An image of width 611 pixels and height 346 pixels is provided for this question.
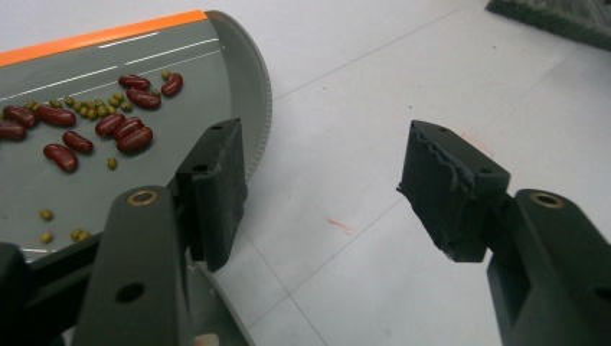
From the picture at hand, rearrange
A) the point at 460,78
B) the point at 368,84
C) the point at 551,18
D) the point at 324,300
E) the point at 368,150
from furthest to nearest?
1. the point at 551,18
2. the point at 460,78
3. the point at 368,84
4. the point at 368,150
5. the point at 324,300

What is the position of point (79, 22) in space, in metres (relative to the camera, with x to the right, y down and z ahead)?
(-0.134, -0.090, 0.185)

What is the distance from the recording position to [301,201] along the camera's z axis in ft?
0.519

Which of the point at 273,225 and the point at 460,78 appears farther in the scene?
the point at 460,78

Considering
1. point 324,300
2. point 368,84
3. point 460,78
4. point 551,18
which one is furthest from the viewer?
point 551,18

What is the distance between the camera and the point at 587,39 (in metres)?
0.278

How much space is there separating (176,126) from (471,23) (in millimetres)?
253

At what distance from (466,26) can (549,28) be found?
8.8 centimetres

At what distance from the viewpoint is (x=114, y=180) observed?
0.482 feet

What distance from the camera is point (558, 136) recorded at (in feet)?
0.714

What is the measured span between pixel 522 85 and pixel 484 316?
0.591 feet

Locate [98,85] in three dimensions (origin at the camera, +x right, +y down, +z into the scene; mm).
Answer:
(-112, -47, 168)

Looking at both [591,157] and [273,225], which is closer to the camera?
[273,225]

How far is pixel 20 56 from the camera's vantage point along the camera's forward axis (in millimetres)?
166

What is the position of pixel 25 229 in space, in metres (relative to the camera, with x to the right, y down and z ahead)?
(-0.117, 0.024, 0.129)

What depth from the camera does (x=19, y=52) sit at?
0.167 m

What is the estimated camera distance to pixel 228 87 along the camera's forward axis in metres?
0.184

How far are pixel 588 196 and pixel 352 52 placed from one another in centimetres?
18.0

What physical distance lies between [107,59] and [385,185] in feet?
0.567

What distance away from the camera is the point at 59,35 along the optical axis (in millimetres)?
178

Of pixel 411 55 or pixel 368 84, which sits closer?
pixel 368 84

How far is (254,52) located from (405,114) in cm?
10.2

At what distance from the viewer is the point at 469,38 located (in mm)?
252
